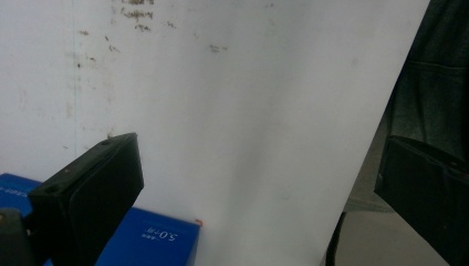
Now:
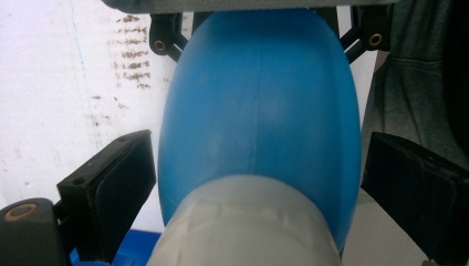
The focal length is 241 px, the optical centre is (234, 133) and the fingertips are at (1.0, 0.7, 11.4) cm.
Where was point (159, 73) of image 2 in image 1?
[164, 15]
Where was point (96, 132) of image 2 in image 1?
[77, 75]
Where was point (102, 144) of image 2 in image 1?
[81, 91]
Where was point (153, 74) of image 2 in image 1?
[156, 15]
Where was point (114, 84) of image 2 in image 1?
[108, 20]
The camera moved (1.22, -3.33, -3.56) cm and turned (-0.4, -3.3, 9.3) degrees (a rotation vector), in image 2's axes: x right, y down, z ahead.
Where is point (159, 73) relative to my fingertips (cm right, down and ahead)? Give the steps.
Match in image 1: (164, 15)
Lens distortion: small
With the camera's turn undone = (164, 15) rotated by (0.4, 3.3, -9.3) degrees = (161, 27)
Parallax in y = 27 - 73 = -46 px
Pixels from centre = 27 - 133 = -106 px
Depth = (focal length · move down - pixels from centre · move ahead) / parallax = (241 · (-3.33) - (-106) · (-3.56)) / (-46) = (-802.53 - 377.36) / (-46) = -1179.89 / (-46) = 25.6 cm
Right of the camera = (x - centre x) · depth / focal length = (159 - 234) · 25.6 / 241 = -8.0 cm
Down from the camera = (y - centre y) · depth / focal length = (73 - 133) · 25.6 / 241 = -6.4 cm
Offset = (right, down, depth) - fingertips = (-8.0, -6.4, 25.6) - (1.0, 0.7, 11.4) = (-9.0, -7.1, 14.2) cm
Between the fingers? no
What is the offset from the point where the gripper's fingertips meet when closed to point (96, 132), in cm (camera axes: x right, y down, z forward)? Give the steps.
Match in image 1: (77, 75)
Lens distortion: small
With the camera's turn undone = (77, 75) rotated by (0.4, 3.3, -9.3) degrees = (89, 99)
Parallax in y = 99 - 132 = -33 px
Pixels from centre = 99 - 133 = -34 px
Depth = (focal length · move down - pixels from centre · move ahead) / parallax = (241 · (-3.33) - (-34) · (-3.56)) / (-33) = (-802.53 - 121.04) / (-33) = -923.57 / (-33) = 28.0 cm
Right of the camera ≈ -16.2 cm
Down from the camera ≈ -0.1 cm
Offset = (right, down, depth) - fingertips = (-16.2, -0.1, 28.0) - (1.0, 0.7, 11.4) = (-17.2, -0.8, 16.6) cm
Between the fingers? no
